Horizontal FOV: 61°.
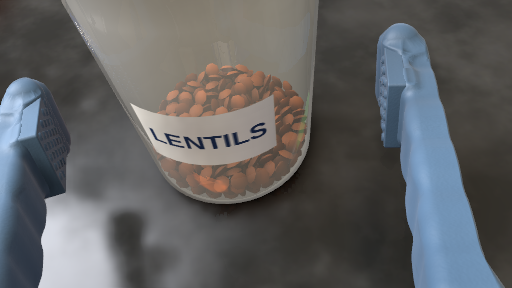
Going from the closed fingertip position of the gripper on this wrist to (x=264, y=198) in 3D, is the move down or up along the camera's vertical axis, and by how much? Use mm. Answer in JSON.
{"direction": "down", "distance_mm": 47}

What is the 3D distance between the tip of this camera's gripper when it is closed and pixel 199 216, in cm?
5.9

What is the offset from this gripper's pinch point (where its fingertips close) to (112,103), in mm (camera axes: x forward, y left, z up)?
(62, 63, -1)

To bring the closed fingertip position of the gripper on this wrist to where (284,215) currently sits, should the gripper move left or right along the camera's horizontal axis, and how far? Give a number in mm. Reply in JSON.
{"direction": "right", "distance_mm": 28}

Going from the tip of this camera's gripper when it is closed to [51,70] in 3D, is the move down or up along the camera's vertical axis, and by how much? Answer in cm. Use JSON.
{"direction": "up", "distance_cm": 2.0}

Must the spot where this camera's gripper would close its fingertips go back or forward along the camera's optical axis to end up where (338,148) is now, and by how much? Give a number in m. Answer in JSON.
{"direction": "forward", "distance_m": 0.031}

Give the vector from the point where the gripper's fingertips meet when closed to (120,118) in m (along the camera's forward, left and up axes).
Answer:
(0.055, 0.056, -0.010)

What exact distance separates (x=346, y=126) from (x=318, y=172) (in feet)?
0.098

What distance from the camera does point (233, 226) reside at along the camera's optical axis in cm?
18.8

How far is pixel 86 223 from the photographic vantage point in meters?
0.195

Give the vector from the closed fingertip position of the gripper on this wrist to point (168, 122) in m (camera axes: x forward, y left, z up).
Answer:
(-0.032, 0.013, -0.016)

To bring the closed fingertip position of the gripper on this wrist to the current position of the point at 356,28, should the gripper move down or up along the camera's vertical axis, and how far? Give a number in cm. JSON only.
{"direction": "up", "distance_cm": 4.4}

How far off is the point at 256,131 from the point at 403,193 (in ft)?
0.259

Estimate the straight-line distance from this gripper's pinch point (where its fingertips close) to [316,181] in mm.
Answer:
63

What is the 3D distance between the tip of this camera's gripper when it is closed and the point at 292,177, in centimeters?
5.6

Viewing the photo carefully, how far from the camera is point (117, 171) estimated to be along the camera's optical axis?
21.0 cm

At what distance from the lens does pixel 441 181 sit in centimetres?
10.1

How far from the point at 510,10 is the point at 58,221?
26.6 centimetres

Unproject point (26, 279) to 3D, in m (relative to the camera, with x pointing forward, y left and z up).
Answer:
(0.108, 0.057, -0.034)

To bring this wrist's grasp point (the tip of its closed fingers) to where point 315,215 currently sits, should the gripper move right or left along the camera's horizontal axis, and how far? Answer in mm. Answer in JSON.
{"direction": "right", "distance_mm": 41}
